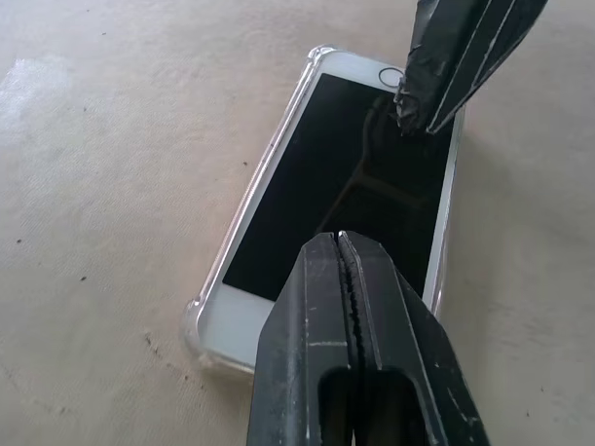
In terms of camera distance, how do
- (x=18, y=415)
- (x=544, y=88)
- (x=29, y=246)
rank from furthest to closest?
1. (x=544, y=88)
2. (x=29, y=246)
3. (x=18, y=415)

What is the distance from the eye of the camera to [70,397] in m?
0.087

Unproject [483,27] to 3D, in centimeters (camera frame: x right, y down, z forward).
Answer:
(4.9, -5.2, 10.0)

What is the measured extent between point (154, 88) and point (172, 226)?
5.9 centimetres

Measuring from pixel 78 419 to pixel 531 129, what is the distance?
175mm

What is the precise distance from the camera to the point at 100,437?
8.3 centimetres

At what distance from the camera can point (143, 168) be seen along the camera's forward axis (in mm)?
121

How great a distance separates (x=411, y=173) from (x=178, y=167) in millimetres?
75

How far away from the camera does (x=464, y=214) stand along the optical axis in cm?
12.2

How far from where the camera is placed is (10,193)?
112mm

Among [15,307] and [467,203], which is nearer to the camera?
[15,307]

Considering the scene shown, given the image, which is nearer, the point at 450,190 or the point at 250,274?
the point at 250,274

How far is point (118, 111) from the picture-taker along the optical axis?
0.133 meters

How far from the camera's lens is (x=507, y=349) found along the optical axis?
102 mm

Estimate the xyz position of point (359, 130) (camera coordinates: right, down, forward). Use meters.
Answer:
(0.022, -0.032, 0.133)

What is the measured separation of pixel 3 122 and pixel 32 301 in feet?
0.217

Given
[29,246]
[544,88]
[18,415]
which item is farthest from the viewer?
[544,88]

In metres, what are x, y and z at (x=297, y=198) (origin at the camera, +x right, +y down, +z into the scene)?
(0.000, -0.008, 0.117)

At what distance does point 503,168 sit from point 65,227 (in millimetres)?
143

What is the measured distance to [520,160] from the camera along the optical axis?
0.139 metres

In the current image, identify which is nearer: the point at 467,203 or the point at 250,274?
the point at 250,274

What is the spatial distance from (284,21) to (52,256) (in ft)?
0.438

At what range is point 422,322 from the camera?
0.063m
